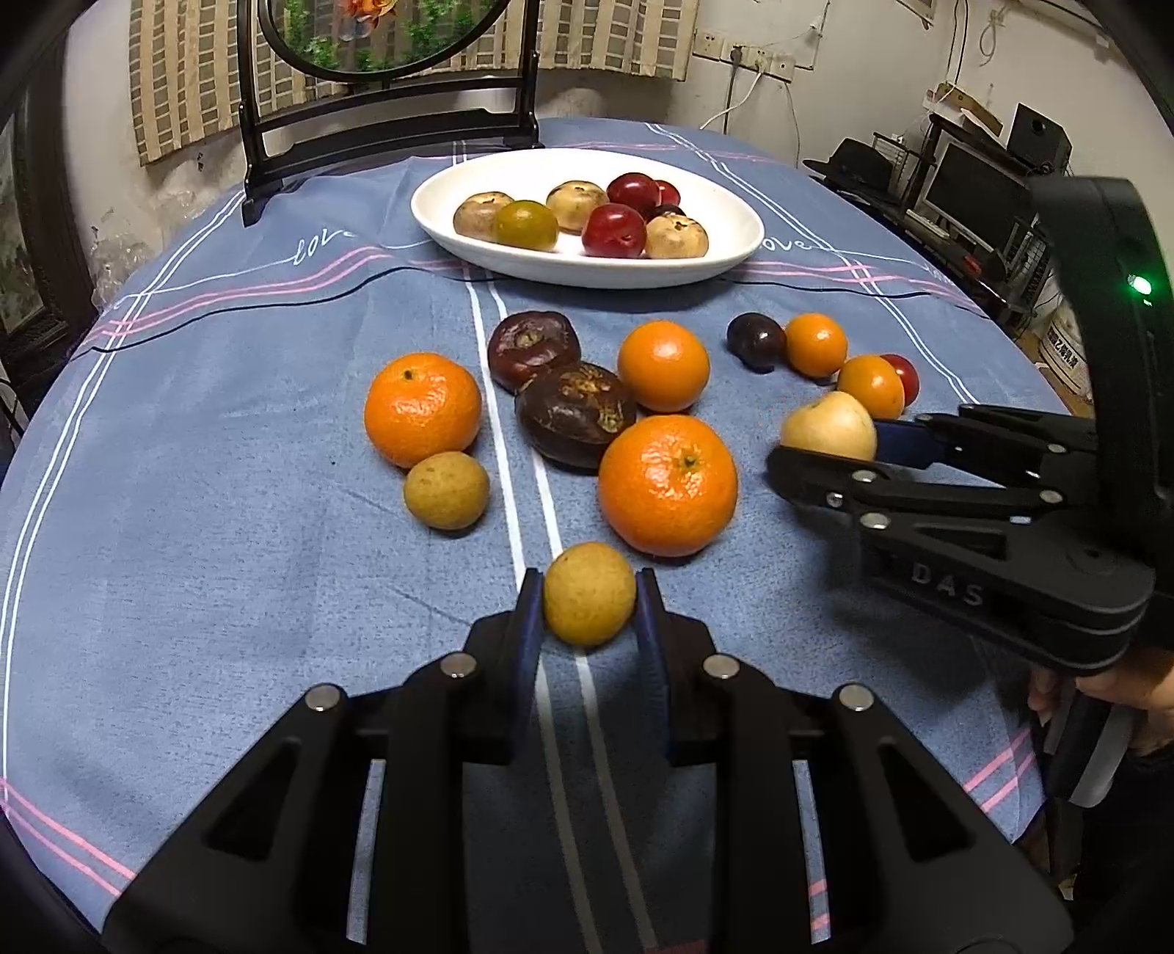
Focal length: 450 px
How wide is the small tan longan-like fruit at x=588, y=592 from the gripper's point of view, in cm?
2.3 centimeters
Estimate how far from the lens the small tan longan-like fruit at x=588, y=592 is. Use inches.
4.2 inches
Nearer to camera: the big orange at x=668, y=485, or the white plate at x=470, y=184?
the big orange
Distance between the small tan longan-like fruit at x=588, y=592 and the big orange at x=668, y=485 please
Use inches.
1.6 inches
